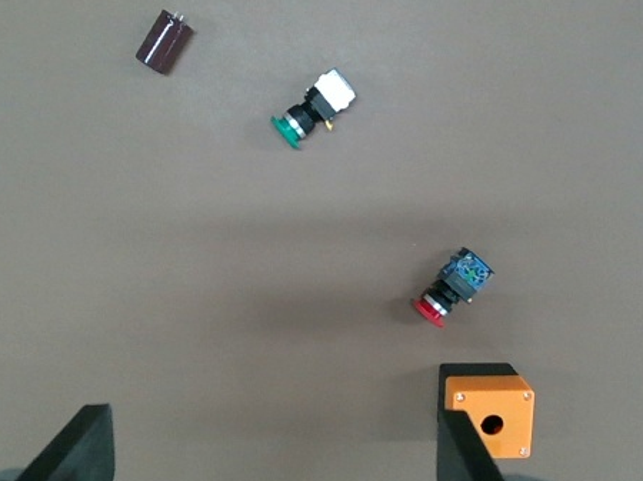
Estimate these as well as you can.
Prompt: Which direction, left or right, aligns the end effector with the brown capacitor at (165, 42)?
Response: left

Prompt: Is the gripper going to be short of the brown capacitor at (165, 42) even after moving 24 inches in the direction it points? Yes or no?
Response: no

